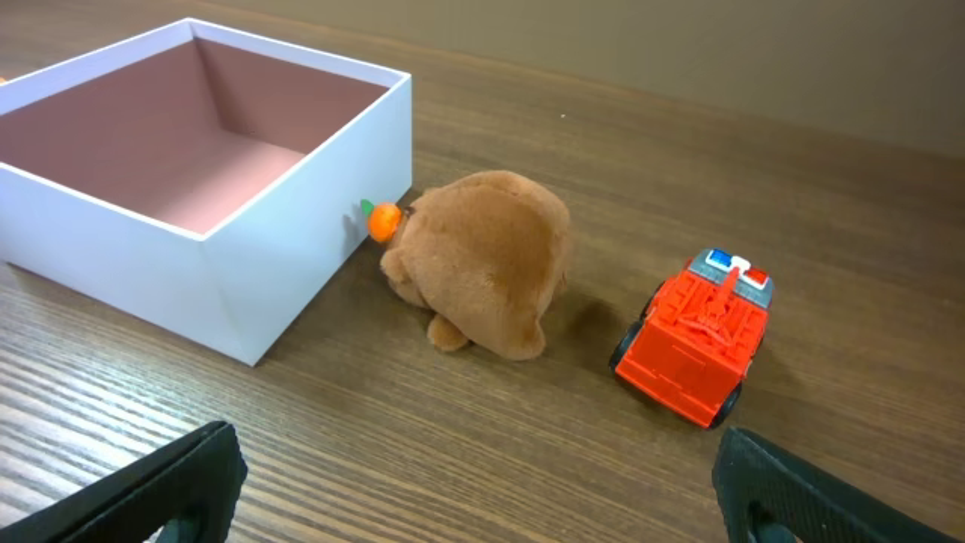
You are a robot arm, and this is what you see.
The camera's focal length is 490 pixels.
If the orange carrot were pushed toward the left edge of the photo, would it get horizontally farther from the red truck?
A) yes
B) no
A
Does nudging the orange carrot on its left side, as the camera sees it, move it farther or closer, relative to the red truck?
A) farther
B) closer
B
